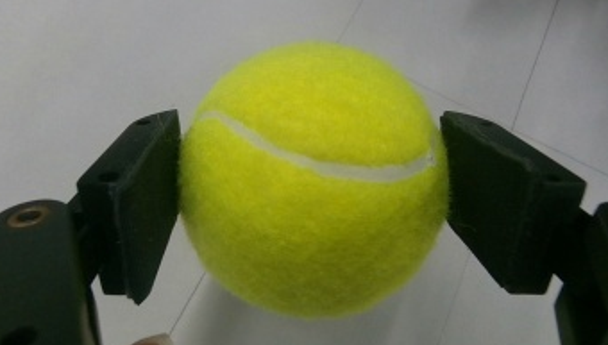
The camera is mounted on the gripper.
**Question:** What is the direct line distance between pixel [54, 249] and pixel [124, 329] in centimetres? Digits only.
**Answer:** 9.0

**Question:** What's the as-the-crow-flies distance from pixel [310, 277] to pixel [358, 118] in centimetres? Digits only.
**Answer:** 3.1

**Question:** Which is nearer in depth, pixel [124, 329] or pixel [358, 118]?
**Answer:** pixel [358, 118]

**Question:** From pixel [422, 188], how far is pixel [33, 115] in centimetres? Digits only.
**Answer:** 16.6

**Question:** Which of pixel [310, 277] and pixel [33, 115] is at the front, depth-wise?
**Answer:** pixel [310, 277]

